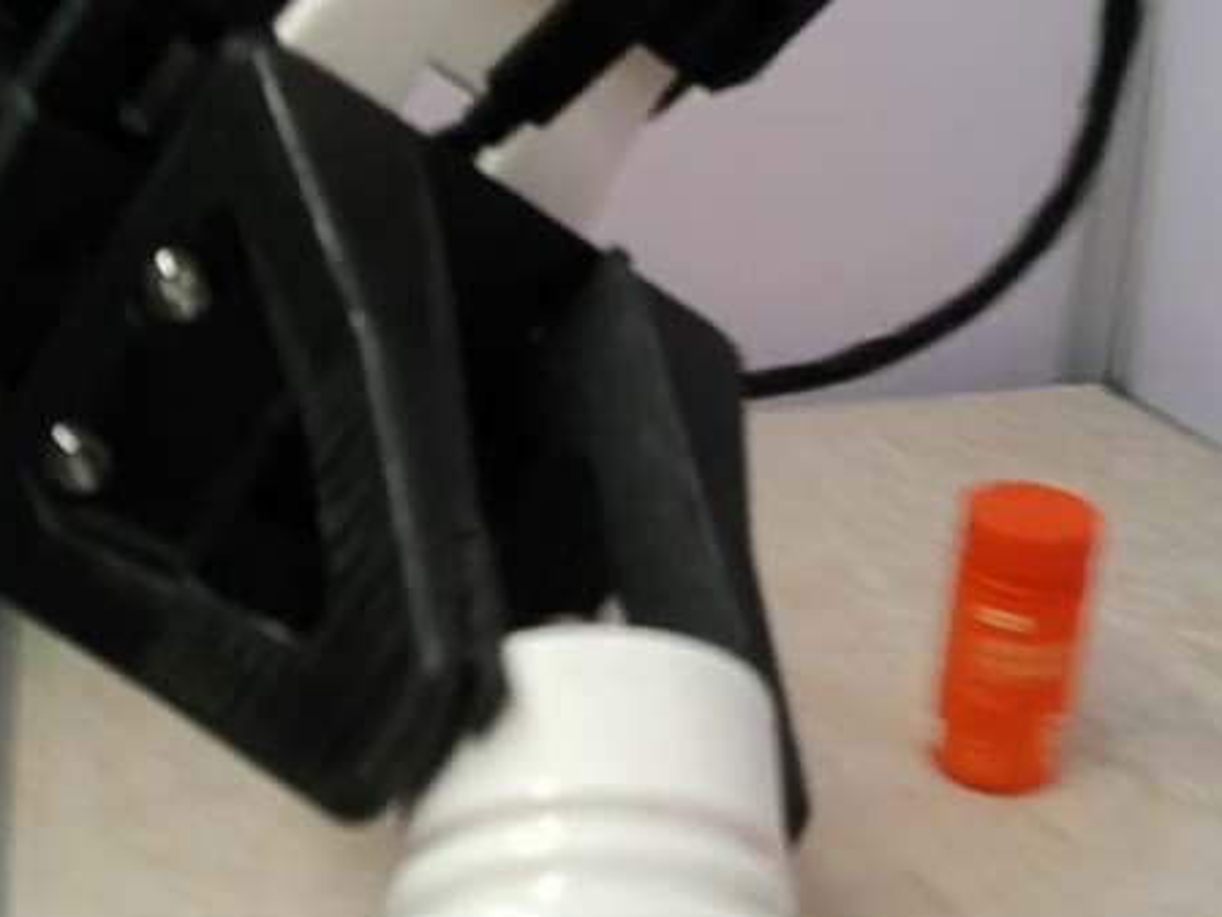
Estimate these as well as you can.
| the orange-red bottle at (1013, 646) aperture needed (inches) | 1.9 |
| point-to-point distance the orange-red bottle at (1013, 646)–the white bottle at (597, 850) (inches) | 16.7 |
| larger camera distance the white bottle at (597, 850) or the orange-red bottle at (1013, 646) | orange-red bottle |
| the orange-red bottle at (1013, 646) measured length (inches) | 4.5 |
